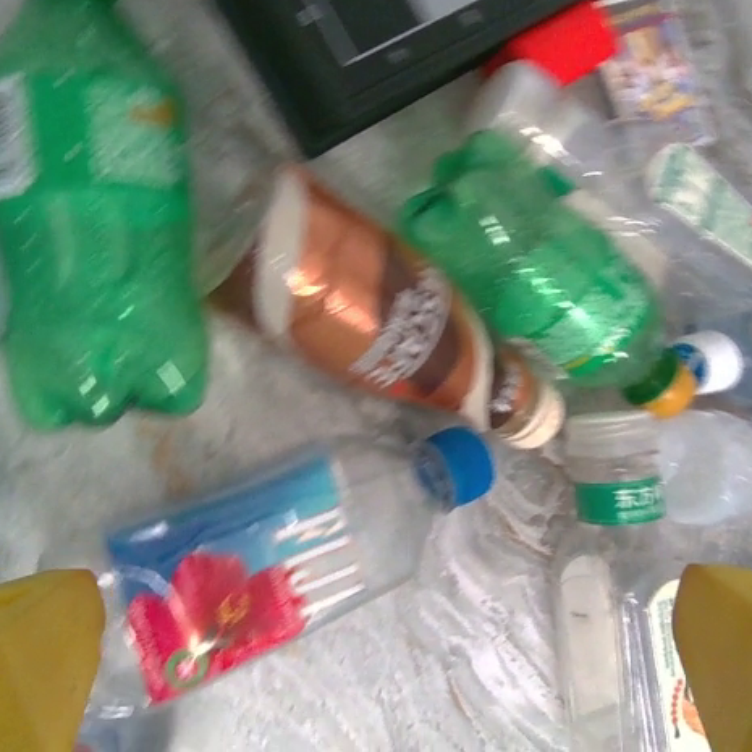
**Suppose the green bottle seen at 94,251 was accidentally set down in the brown bottle seen at 369,316's spot. To return it, should it go left or right in this view?
A: left B: right**
A

**For an arm entering from the left edge of the camera's view, which of the red flower label seen at 280,550 or the green bottle seen at 94,251 is first in line?
A: the red flower label B: the green bottle**
B

